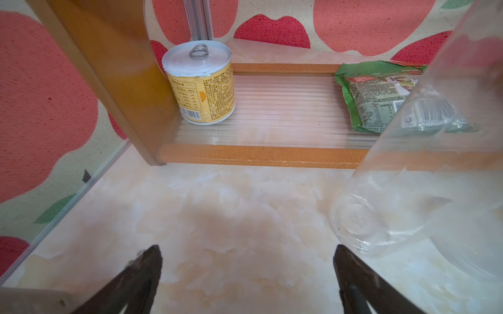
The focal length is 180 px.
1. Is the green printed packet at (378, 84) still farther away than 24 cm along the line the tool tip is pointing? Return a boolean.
false
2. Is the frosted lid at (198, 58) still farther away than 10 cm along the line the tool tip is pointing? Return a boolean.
true
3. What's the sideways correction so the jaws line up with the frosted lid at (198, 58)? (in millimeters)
left by 54 mm
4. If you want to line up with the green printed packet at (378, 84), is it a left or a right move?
right
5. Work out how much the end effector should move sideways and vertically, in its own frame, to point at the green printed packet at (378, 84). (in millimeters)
right by 164 mm / up by 61 mm
